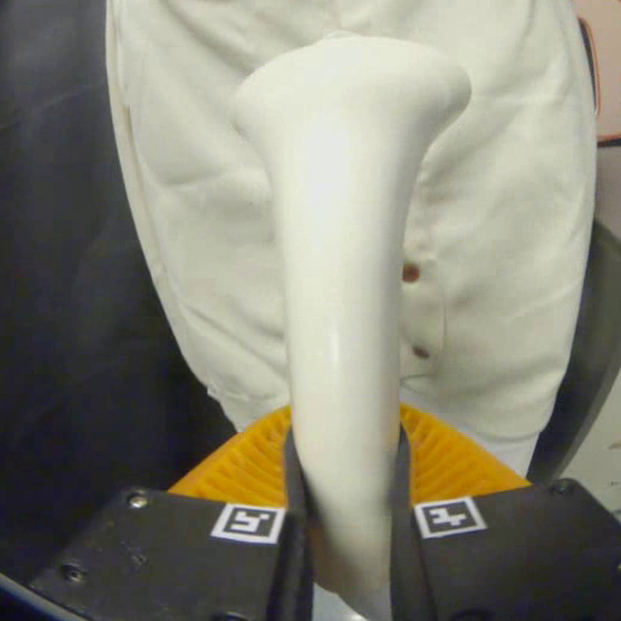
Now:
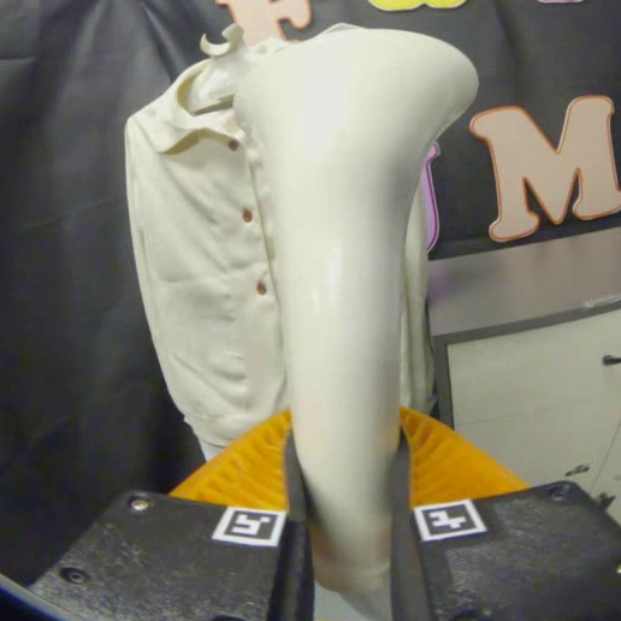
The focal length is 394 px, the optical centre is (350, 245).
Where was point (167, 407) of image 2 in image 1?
[183, 376]
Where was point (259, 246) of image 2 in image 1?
hidden
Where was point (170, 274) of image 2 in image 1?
[177, 173]
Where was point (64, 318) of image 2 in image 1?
[28, 263]
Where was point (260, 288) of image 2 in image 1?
hidden
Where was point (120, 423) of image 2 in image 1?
[122, 398]
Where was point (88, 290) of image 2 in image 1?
[58, 219]
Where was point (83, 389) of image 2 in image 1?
[66, 360]
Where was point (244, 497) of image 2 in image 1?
on the gripper
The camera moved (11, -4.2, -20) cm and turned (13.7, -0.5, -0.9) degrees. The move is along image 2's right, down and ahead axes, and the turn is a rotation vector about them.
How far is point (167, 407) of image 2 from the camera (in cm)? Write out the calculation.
Same point in image 1: (183, 376)
Lens distortion: too large to triangulate
Depth: about 66.2 cm
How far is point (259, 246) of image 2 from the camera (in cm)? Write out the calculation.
Same point in image 1: hidden, so can't triangulate
Depth: about 47.6 cm
